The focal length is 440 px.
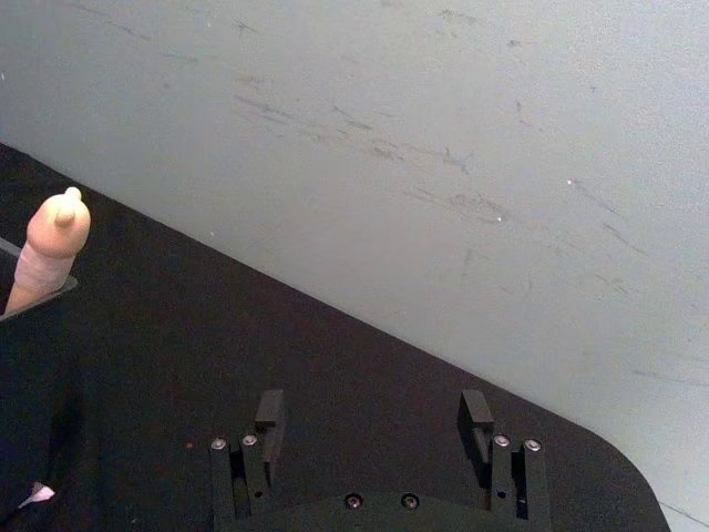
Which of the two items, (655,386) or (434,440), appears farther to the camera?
(655,386)

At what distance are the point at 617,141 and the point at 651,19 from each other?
0.084m

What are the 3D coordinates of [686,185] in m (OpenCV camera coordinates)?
(0.260, -0.063, 0.337)

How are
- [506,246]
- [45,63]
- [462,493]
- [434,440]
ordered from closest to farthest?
[462,493]
[434,440]
[506,246]
[45,63]

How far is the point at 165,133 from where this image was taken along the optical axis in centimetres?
44.9

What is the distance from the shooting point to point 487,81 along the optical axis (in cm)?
35.0

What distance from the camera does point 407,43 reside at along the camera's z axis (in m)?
0.357

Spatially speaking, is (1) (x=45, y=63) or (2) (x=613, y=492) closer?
(2) (x=613, y=492)

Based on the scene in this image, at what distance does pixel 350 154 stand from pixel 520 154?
14.8 centimetres

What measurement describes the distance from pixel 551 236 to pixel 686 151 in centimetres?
11.3

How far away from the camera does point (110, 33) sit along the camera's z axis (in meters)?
0.427

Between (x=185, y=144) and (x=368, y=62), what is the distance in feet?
0.676

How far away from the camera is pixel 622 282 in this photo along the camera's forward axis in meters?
0.376

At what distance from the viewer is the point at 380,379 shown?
1.296 ft

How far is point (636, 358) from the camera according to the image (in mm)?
397

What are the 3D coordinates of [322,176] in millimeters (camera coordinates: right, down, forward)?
(-28, -86, 418)

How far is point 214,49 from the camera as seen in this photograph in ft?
1.325

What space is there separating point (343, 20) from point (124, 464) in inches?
14.61

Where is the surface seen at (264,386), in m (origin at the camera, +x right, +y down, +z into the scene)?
(-0.071, 0.096, 0.350)

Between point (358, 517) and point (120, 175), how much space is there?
19.28 inches

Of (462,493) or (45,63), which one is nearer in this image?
(462,493)

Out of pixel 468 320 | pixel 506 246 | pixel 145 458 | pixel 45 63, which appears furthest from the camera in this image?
pixel 45 63

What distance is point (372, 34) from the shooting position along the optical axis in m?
0.362
